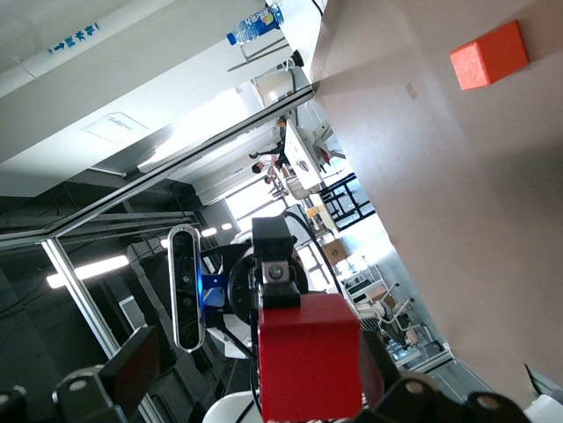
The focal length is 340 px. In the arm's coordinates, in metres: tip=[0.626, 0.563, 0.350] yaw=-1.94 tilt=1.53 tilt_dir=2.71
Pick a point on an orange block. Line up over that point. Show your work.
Orange block: at (490, 55)
Where the gripper would land: right of the picture
Gap right in the picture ≈ -0.080 m
Gap up in the picture ≈ -0.193 m
Picture right, in the arm's axes = (cos(yaw), sin(yaw)) = (cos(-1.94), sin(-1.94)) = (-0.361, -0.933)
Picture up, in the arm's axes = (-sin(yaw), cos(yaw)) = (0.933, -0.361)
Move = gap right × picture right + gap up × picture up = -0.080 × (-0.361, -0.933) + (-0.193) × (0.933, -0.361) = (-0.151, 0.144) m
Target = tip + move = (0.626, 0.563) + (-0.151, 0.144) = (0.475, 0.707) m
Length of the move = √((-0.151)² + 0.144²) = 0.209 m
Lined up before the move (within 0.02 m)? 0.209 ≥ 0.02, so no
